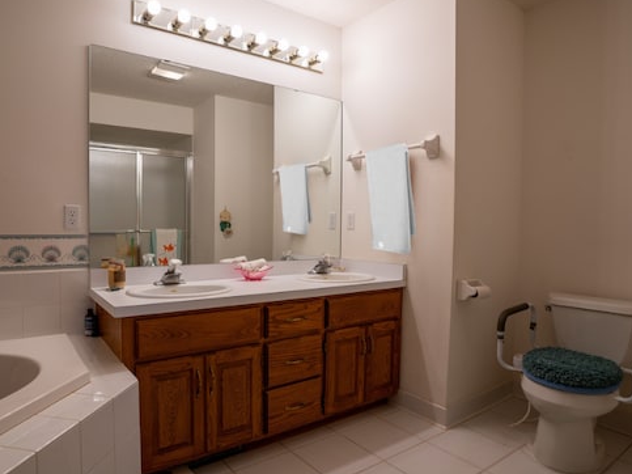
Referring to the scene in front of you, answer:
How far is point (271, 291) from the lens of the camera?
1.84m

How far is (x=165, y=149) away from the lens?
2.03 metres

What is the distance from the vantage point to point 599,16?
231cm

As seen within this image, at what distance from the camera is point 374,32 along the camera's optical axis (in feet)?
8.37

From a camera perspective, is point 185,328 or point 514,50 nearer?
point 185,328

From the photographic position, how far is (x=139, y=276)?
77.2 inches

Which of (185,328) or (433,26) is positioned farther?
(433,26)

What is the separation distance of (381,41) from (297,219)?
1153 mm

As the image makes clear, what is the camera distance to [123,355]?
146cm

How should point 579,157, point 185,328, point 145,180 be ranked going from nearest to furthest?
point 185,328 < point 145,180 < point 579,157

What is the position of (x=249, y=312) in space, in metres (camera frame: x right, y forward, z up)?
(-0.29, 1.76, -0.32)

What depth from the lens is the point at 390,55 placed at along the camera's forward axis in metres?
2.47

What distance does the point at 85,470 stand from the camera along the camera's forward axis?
41.9 inches

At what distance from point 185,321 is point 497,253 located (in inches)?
70.4

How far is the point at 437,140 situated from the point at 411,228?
470 mm

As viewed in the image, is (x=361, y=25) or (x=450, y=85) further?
(x=361, y=25)

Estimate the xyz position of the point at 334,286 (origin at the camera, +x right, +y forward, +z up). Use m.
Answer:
(0.08, 2.07, -0.24)

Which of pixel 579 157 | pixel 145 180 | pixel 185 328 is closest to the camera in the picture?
pixel 185 328

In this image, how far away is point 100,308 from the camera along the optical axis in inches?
69.9

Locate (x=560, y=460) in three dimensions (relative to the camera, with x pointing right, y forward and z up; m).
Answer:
(1.02, 1.84, -0.94)

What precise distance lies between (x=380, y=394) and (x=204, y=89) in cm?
188

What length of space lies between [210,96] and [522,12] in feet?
6.29

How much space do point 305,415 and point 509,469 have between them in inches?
35.1
